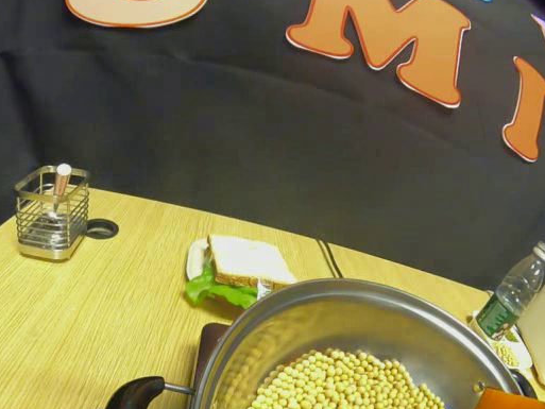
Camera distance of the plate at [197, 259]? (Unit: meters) 0.423 m.
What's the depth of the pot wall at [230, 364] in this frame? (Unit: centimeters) 16.4 cm.
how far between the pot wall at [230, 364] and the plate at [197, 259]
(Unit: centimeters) 27.1 cm.
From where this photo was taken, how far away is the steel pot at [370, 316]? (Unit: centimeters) 26.1 cm.
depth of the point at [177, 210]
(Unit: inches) 22.6 in.
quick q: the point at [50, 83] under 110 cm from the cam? Yes.
